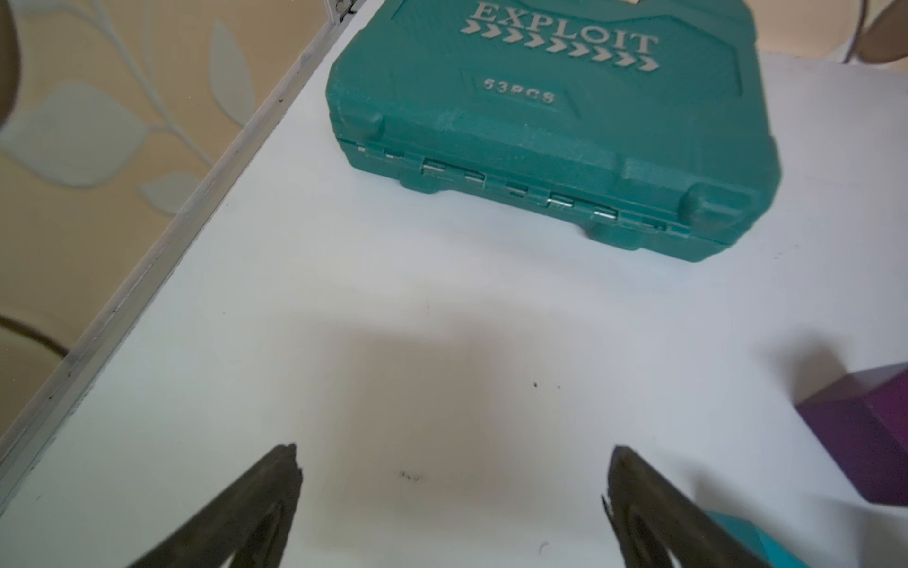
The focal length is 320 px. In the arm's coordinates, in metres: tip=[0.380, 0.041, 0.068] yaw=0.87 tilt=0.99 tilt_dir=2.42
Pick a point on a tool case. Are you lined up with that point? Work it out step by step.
Tool case: pixel (581, 111)
Going straight down, the gripper lands at: (449, 467)
Gap right in the image ≈ 0.068 m
Gap up in the image ≈ 0.152 m
Image right, in the arm's axes = (cos(yaw), sin(yaw)) = (cos(0.87), sin(0.87)) = (0.645, 0.764)
Image up, in the arm's axes = (-sin(yaw), cos(yaw)) = (-0.764, 0.645)
Move = gap right × image right + gap up × image up = 0.068 × (0.645, 0.764) + 0.152 × (-0.764, 0.645) = (-0.072, 0.150) m
New position = tip + move = (0.380, 0.041) + (-0.072, 0.150) = (0.308, 0.191) m
Distance to move = √((-0.072)² + 0.150²) = 0.166 m
Lined up (within 0.02 m)? 0.166 ≥ 0.02, so no
